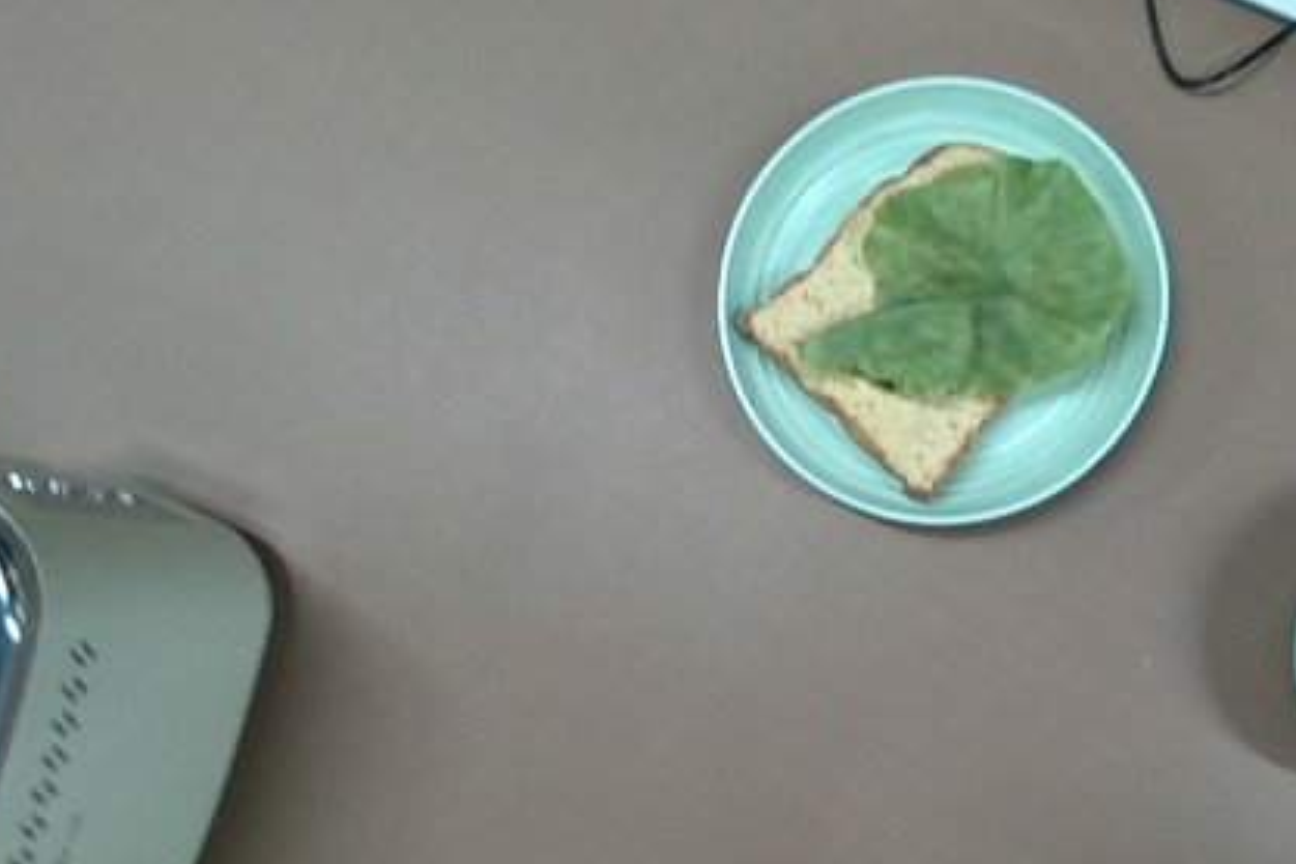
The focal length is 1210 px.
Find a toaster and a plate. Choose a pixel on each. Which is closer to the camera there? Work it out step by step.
Toaster: pixel (38, 638), depth ≈ 41.3 cm
Plate: pixel (1045, 439), depth ≈ 54.7 cm
Compare the depths: 41.3 < 54.7
Answer: toaster
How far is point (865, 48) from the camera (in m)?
0.561
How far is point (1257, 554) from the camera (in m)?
0.548
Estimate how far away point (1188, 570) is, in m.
0.550
